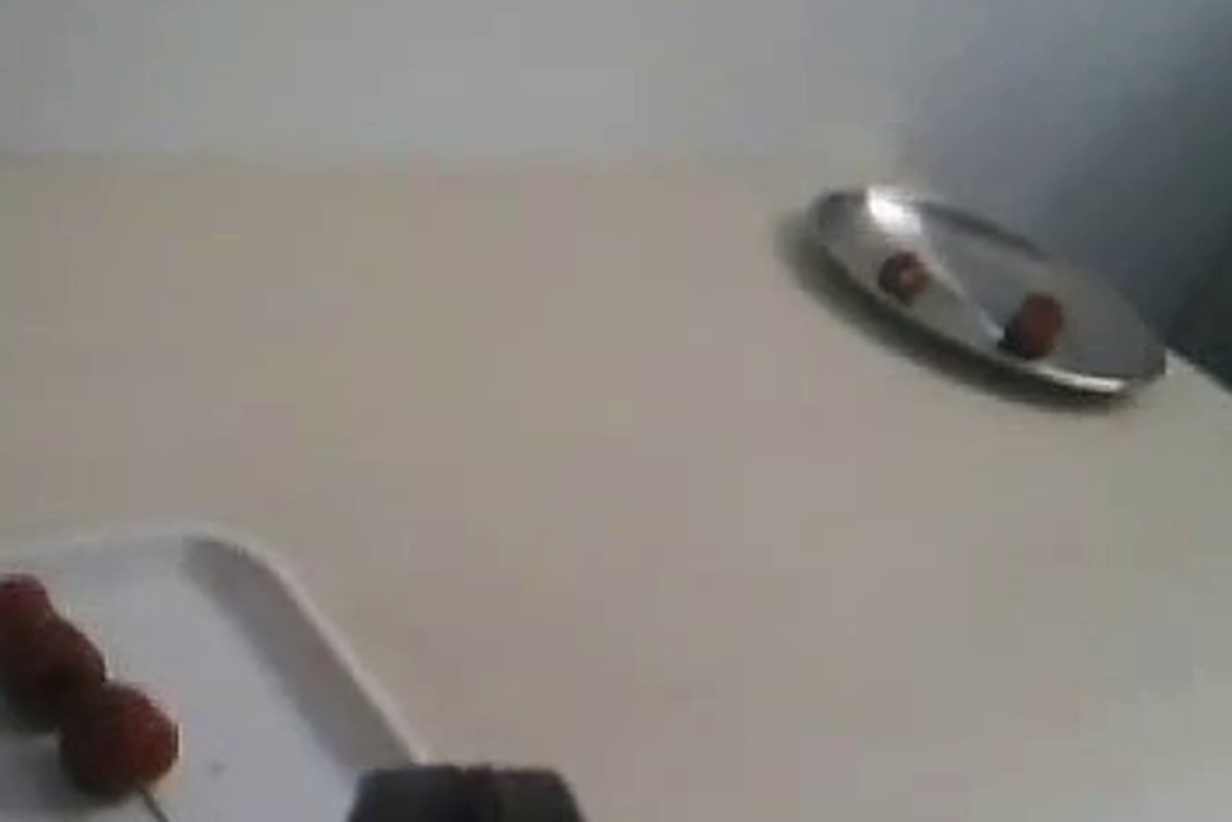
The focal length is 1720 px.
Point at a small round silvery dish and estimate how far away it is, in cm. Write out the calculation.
Position in the image: (950, 271)
Edge pixels: (818, 206), (1156, 375)
Apparent span = sqrt((1156 - 818)^2 + (375 - 206)^2) = 378 px
Actual span ≈ 19.7 cm
Distance from the camera = focal length * actual span / apparent span = 1720 * 19.7 / 378 = 89.6 cm
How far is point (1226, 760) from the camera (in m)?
0.605
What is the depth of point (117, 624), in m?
0.482
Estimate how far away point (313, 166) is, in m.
0.796
